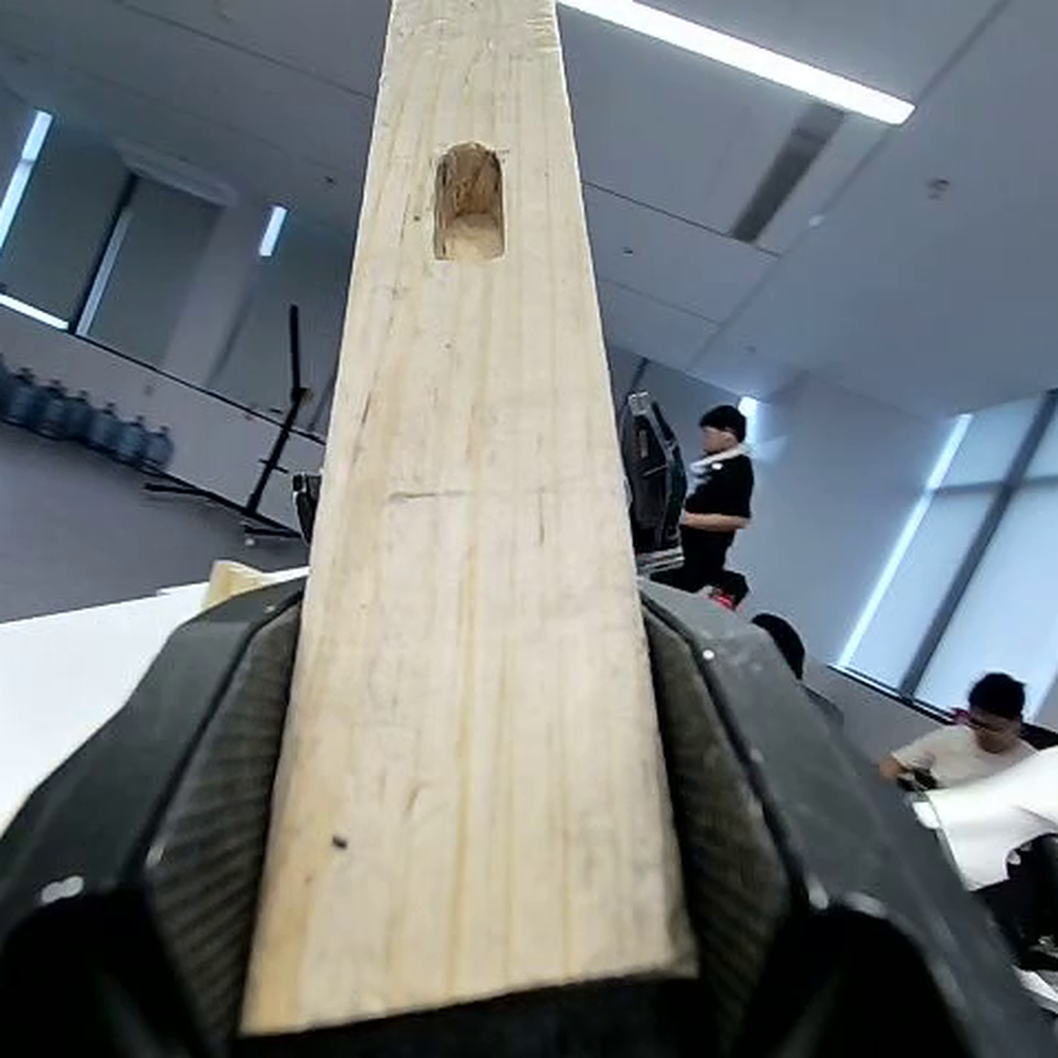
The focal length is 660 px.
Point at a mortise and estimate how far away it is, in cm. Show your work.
Location: (470, 225)
Edges: (437, 201), (501, 201)
Size in the image = 501 − 437 = 64 px
Actual size ≈ 1.2 cm
Distance = focal length × actual size ÷ size in the image = 660 × 1.2 ÷ 64 = 12.4 cm
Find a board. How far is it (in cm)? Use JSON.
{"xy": [470, 847], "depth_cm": 6.6}
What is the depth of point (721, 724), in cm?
6.3
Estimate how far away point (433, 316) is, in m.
0.104
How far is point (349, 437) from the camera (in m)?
0.094
